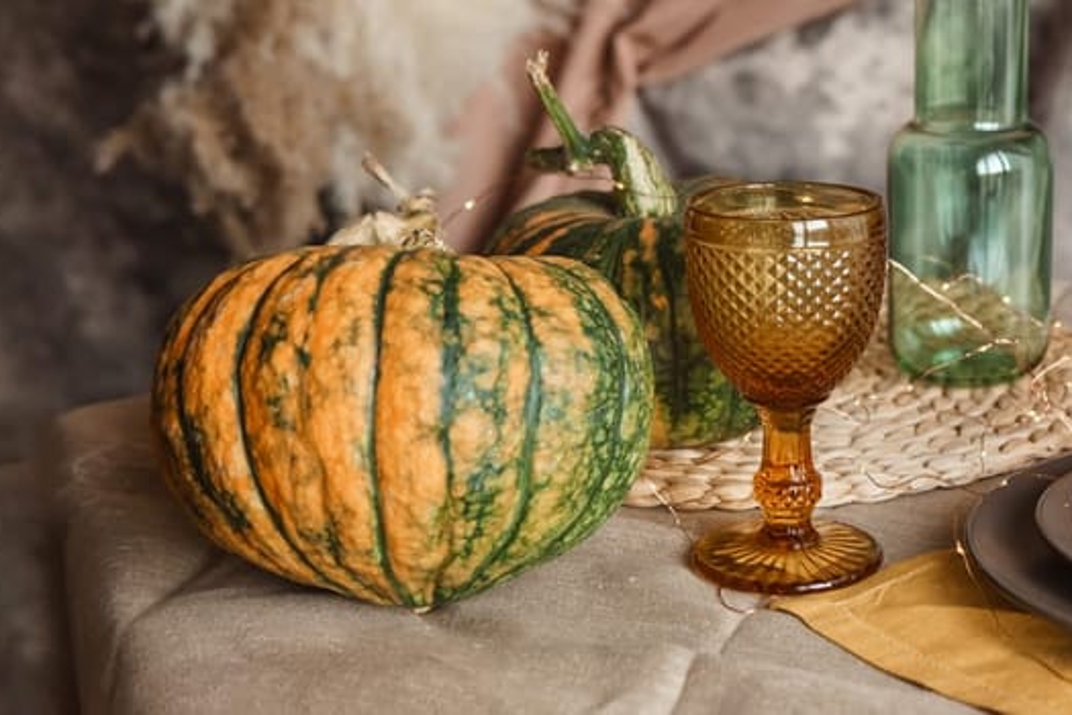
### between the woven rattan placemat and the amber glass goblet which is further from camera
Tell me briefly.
The woven rattan placemat is further.

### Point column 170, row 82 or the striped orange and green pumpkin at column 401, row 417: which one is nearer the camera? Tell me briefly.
That would be the striped orange and green pumpkin at column 401, row 417.

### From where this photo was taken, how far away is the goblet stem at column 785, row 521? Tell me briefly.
Maybe 106.5 centimeters.

